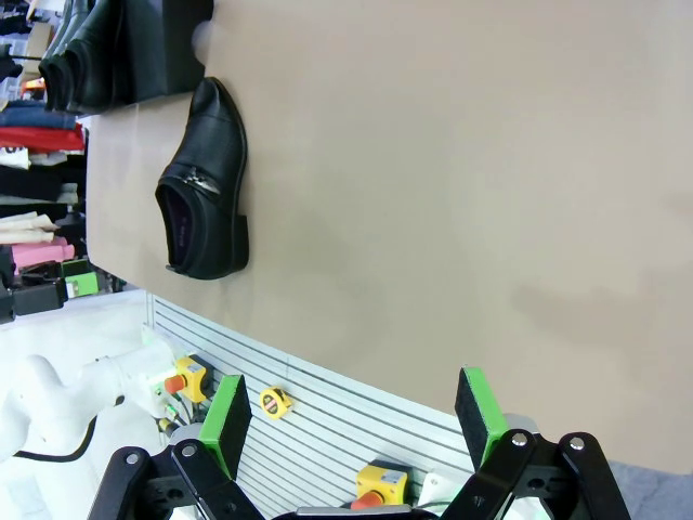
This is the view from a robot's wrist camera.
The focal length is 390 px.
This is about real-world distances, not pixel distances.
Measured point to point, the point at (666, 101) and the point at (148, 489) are 393 millimeters apart.
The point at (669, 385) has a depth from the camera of 242 millimeters.
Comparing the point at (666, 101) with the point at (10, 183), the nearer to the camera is the point at (666, 101).
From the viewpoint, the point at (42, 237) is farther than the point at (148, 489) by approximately 1298 millimeters.
